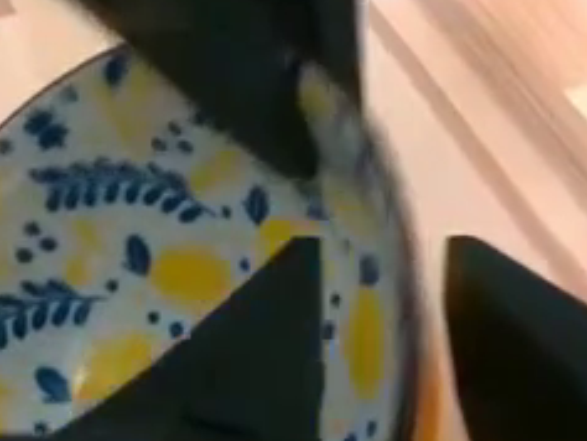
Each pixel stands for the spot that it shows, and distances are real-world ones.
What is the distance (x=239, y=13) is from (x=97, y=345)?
3.03 inches

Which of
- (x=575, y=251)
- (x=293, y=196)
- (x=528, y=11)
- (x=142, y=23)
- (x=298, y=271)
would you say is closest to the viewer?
(x=298, y=271)

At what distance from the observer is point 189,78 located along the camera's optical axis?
0.130 meters

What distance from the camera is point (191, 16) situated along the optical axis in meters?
0.121

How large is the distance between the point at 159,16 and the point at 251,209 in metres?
0.045

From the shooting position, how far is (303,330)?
0.082 meters

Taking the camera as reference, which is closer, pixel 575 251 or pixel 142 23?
pixel 142 23

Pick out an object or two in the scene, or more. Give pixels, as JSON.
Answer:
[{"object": "mini bowl", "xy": [90, 256]}]

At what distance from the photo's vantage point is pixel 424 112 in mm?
290

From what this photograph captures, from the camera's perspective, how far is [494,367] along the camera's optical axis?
0.087 metres

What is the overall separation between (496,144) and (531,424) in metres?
0.217

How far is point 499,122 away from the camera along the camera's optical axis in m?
0.289

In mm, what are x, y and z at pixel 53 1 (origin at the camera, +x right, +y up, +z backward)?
(-94, 86, -309)

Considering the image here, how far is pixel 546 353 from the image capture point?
7.3cm

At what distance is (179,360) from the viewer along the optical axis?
0.073 metres

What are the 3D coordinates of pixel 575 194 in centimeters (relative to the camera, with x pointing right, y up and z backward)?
(9.7, 0.9, -27.4)

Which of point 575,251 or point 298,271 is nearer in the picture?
point 298,271

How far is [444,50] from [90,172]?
18.5 cm
